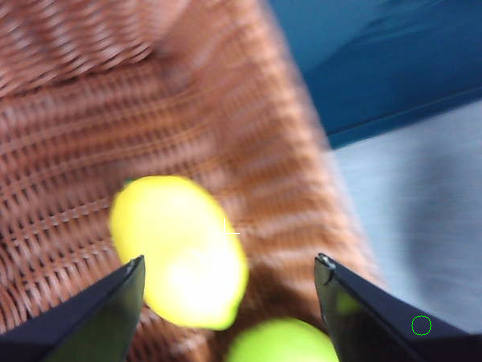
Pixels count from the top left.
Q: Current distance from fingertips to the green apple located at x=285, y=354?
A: Measured from the fingertips, the green apple located at x=285, y=354 is 59 mm away.
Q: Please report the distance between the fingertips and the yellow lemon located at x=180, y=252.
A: From the end effector fingertips to the yellow lemon located at x=180, y=252 it is 36 mm.
